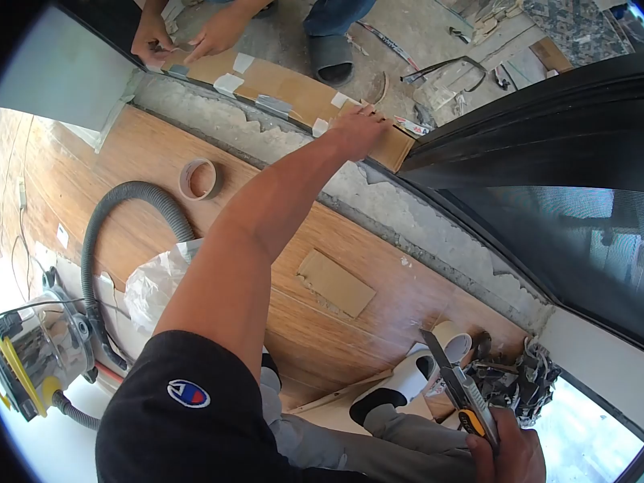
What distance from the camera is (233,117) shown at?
1.614 ft

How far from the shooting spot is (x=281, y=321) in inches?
20.43

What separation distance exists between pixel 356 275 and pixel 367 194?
0.589 ft

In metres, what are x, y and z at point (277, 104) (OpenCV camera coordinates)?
(-0.096, -0.280, 0.447)

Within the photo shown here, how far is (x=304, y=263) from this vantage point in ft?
1.634

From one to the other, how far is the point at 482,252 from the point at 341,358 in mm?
465

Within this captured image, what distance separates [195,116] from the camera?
486 millimetres

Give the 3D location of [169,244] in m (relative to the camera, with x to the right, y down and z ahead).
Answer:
(-0.336, 0.005, 0.470)

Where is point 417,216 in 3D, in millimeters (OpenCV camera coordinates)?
(224, -59, 548)

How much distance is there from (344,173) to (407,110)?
316 millimetres

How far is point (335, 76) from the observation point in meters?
0.556

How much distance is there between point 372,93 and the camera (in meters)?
0.602

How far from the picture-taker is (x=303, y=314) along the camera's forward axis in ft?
1.706

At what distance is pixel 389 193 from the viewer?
21.15 inches

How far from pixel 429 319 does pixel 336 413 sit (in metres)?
0.347

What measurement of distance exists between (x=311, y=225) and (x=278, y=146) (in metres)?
0.193

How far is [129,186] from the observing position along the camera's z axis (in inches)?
16.18
